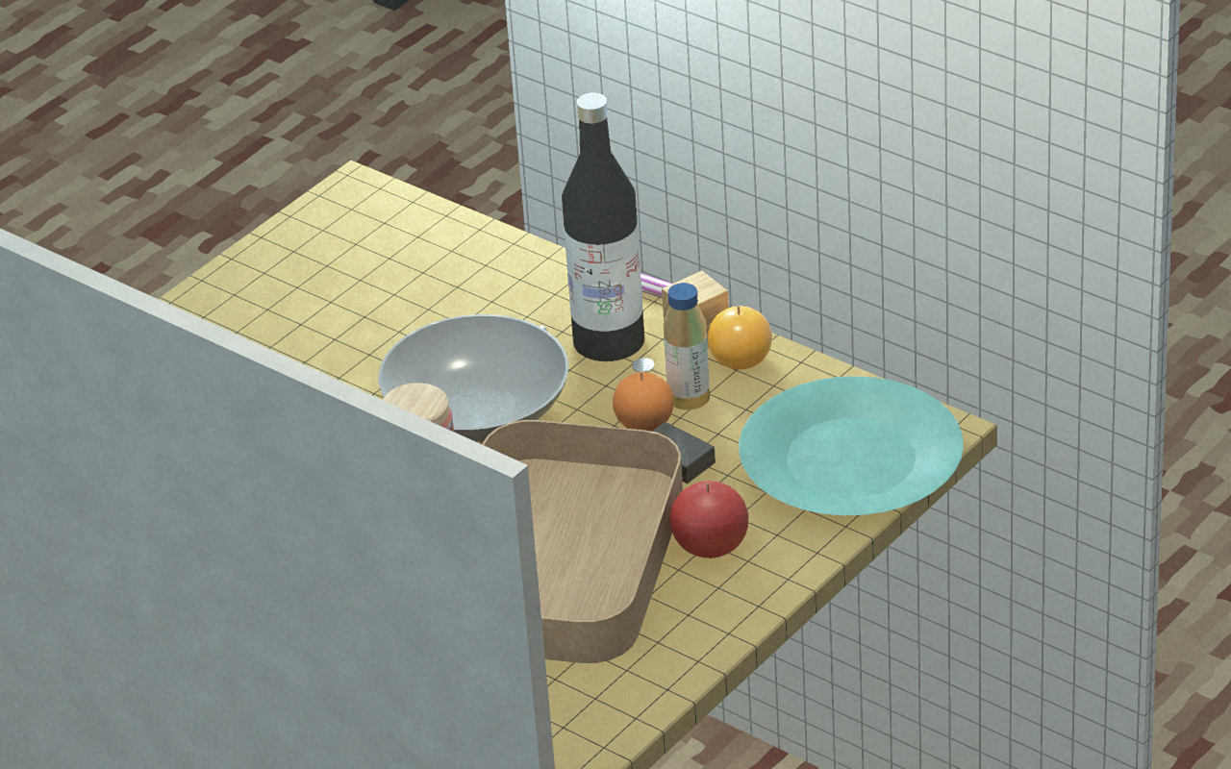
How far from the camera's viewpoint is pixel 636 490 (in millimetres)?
3891

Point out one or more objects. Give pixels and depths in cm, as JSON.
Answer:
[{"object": "bottle", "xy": [602, 244], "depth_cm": 397.8}]

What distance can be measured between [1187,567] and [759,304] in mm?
956

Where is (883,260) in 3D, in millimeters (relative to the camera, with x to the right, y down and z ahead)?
(301, -140, 4374)

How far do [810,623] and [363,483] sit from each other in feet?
4.962

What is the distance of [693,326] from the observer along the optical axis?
3937 millimetres

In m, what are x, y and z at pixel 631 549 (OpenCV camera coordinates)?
(0.016, 0.162, 3.818)

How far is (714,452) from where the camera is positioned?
12.838 ft

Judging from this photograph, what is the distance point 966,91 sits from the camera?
4.155 metres

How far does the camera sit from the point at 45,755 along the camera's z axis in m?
3.992

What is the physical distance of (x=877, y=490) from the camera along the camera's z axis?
3.867 meters

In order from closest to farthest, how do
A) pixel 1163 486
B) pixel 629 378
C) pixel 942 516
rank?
pixel 629 378
pixel 942 516
pixel 1163 486

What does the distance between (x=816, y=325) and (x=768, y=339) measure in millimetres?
488

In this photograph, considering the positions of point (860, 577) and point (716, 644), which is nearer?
point (716, 644)

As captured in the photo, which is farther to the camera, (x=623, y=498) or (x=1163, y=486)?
(x=1163, y=486)

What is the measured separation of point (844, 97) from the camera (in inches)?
168.39

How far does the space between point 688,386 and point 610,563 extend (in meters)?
0.258

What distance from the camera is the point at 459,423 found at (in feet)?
13.100
